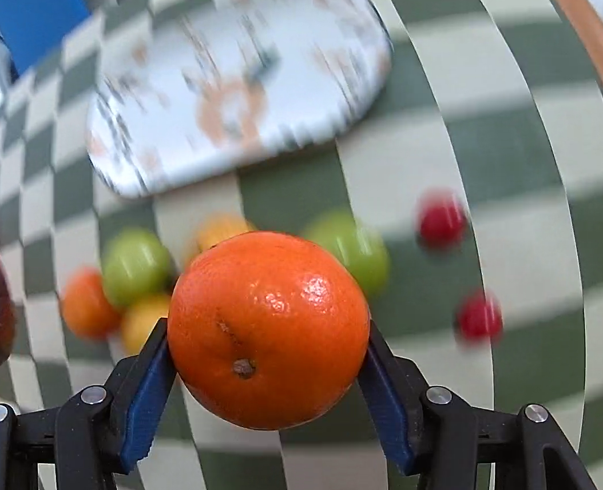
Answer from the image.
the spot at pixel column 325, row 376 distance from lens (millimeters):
85
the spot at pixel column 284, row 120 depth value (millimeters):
213
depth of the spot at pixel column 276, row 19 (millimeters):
226
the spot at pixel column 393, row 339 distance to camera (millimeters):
198
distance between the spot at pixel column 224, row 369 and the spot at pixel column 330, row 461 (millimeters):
164
